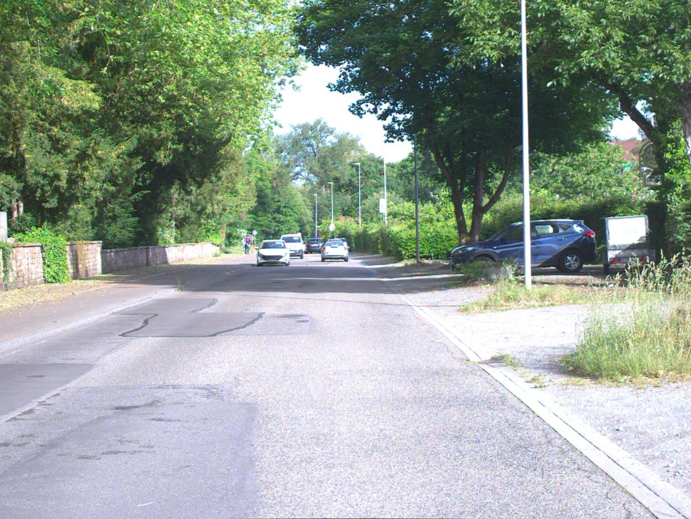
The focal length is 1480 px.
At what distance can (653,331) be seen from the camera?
15.1 meters

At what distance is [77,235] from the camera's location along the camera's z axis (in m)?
50.3

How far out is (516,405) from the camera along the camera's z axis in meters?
13.0

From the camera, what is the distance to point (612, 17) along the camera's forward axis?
30.9 meters

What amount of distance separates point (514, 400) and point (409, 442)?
113 inches

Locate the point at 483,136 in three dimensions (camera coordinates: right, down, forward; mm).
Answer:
(5030, -4462, 53975)

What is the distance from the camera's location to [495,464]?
9.78 metres

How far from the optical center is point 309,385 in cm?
1476

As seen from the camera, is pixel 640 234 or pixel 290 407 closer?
pixel 290 407

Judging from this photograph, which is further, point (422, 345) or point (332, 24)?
point (332, 24)

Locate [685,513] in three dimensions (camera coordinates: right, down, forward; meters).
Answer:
(1.85, 1.37, 8.07)

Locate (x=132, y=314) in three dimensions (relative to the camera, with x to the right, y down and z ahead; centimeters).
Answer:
(-402, 102, 2797)

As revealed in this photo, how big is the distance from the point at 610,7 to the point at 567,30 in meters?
2.82

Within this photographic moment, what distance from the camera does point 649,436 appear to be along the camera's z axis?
1086 cm

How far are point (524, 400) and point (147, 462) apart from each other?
4.74 m

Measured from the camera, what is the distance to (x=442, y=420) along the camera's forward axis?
12.0 meters

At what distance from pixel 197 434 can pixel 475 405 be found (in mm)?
2946

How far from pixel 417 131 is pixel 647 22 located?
91.1 ft

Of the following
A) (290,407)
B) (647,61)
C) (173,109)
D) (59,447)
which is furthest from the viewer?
(173,109)

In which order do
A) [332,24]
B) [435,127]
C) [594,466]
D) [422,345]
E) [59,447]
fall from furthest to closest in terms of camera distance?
[435,127] → [332,24] → [422,345] → [59,447] → [594,466]

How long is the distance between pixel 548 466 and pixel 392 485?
1.22 meters

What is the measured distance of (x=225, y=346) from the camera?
1986cm

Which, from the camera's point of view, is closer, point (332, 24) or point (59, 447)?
point (59, 447)
